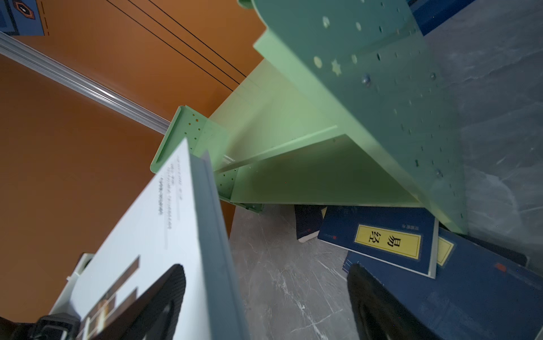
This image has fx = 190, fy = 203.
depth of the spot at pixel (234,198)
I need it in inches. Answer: Approximately 22.4 in.
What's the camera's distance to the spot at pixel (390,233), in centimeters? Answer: Approximately 28.8 cm.
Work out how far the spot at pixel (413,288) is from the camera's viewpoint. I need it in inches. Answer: Approximately 10.1 in.
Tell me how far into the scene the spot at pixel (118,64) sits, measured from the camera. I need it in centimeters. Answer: Approximately 60.9 cm.
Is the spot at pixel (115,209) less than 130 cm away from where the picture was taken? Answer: Yes.
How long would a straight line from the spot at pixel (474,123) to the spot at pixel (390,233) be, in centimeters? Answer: Approximately 20.3 cm.
